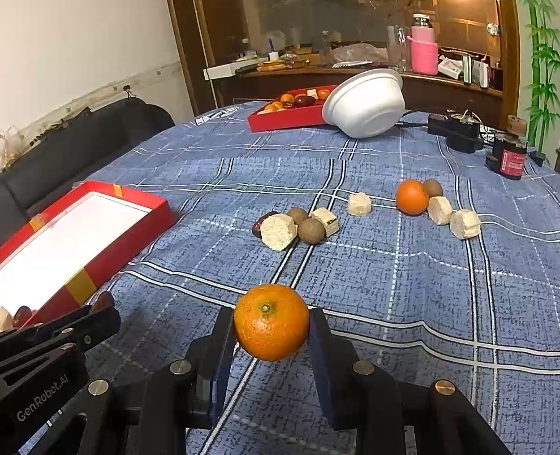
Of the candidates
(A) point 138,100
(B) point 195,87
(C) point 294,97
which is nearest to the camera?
(C) point 294,97

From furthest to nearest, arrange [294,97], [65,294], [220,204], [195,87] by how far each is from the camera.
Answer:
[195,87], [294,97], [220,204], [65,294]

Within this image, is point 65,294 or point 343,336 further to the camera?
point 65,294

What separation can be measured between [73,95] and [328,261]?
1.581m

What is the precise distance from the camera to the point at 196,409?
0.059 metres

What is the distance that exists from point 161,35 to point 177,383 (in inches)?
74.56

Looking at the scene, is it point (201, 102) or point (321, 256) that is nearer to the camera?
point (321, 256)

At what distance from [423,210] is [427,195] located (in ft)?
0.050

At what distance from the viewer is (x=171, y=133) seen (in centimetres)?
61.6

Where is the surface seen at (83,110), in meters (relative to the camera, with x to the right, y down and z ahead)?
(-1.005, -0.637, 1.069)

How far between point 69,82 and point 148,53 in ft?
1.683

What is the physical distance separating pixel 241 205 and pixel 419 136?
35.0 cm

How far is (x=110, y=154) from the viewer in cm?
111.9

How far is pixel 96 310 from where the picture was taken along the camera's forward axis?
142 mm

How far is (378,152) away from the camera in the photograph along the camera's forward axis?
0.380m

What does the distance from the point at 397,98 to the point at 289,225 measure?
0.927ft

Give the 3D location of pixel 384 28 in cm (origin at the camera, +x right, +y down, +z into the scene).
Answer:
(37.1, -71.0, 73.8)

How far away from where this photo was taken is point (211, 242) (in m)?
0.251

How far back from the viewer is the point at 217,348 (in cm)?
8.1

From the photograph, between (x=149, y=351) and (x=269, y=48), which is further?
(x=269, y=48)

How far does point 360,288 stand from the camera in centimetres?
18.7

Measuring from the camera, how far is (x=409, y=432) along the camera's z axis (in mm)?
105

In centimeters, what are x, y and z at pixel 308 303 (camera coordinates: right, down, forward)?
(1.9, 5.2, 18.2)
